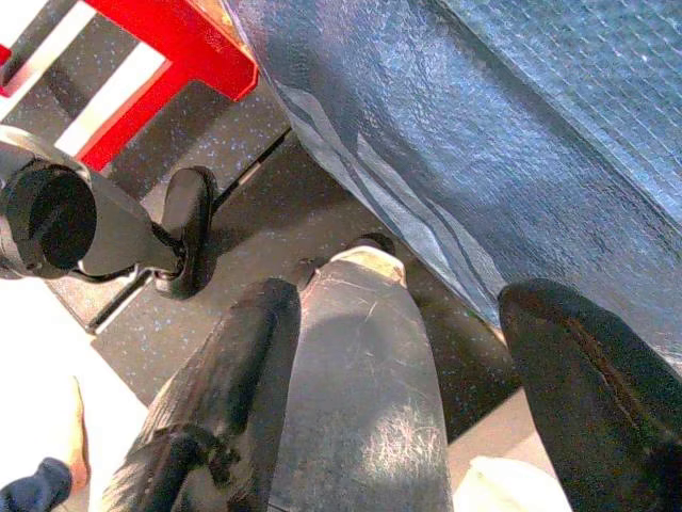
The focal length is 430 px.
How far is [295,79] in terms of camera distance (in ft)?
0.766

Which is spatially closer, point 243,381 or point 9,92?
point 243,381

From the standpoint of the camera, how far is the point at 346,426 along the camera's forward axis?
0.114m

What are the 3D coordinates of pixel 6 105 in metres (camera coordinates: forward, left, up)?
(0.678, 0.531, 0.231)

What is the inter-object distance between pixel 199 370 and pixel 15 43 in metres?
0.835

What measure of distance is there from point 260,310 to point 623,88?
8.4 cm

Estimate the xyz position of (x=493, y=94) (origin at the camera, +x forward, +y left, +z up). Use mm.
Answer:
(118, -42, 43)

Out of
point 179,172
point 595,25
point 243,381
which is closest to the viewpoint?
point 243,381

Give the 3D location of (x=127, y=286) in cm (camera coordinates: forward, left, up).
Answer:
(69.1, 34.6, -5.8)

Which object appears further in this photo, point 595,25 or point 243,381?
point 595,25

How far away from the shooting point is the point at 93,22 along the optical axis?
65.6 centimetres

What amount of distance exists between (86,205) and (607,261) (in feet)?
1.099

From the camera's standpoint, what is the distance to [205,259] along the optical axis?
2.151 feet

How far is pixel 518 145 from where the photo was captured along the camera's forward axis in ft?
0.419

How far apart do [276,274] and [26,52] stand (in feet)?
1.690

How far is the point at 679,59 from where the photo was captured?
0.076m

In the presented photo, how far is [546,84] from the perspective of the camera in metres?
0.098

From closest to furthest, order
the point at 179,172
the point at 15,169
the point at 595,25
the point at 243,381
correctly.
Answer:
the point at 243,381 → the point at 595,25 → the point at 15,169 → the point at 179,172

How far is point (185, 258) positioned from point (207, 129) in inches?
7.67

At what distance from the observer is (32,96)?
0.665m

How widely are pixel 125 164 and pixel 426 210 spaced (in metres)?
0.598

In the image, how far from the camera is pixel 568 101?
97mm

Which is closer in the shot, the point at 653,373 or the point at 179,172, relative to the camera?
the point at 653,373
